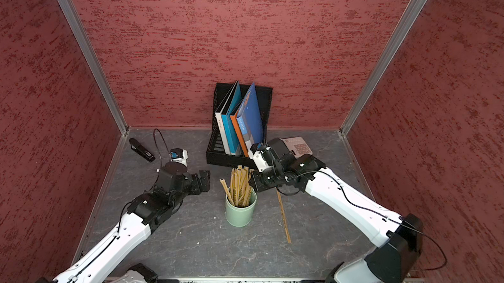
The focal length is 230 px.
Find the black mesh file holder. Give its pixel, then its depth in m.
(216, 152), 1.154 m
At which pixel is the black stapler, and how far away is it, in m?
(135, 144), 1.112 m
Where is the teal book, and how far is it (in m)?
(236, 99), 0.925 m
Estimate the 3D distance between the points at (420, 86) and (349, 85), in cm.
29.3
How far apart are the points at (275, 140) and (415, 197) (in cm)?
61.3
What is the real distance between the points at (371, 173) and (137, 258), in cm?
104.6
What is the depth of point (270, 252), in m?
0.845
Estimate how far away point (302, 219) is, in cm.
92.2
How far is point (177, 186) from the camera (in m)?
0.583
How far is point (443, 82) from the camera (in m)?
0.709
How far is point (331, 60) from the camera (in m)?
0.961
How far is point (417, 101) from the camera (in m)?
0.809
